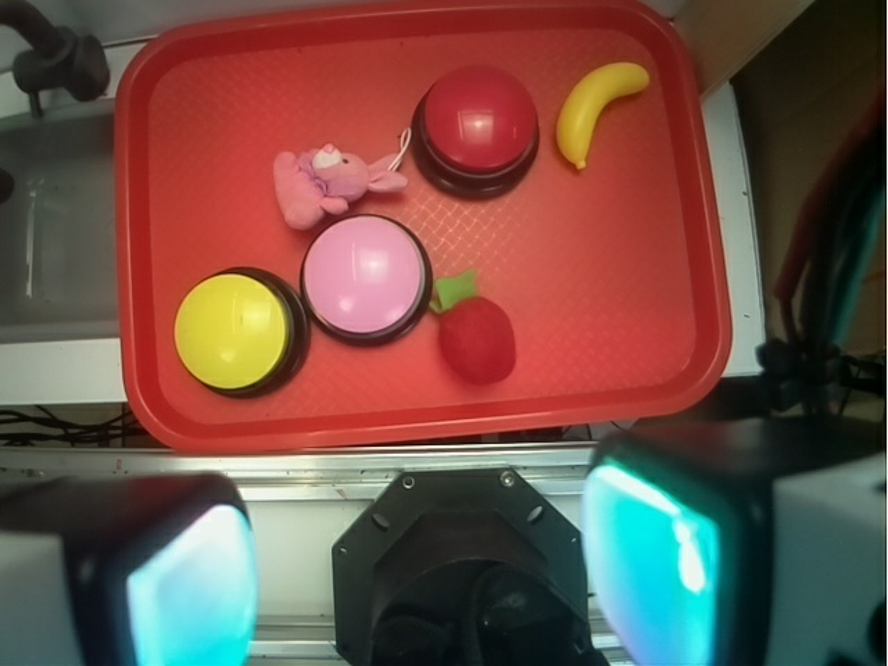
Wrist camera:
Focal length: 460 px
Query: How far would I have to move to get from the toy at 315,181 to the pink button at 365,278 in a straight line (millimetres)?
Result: 71 mm
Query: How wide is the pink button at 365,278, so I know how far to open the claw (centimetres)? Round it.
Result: 7 cm
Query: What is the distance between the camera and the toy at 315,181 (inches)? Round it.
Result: 11 in
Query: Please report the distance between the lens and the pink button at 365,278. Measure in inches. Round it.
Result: 11 in
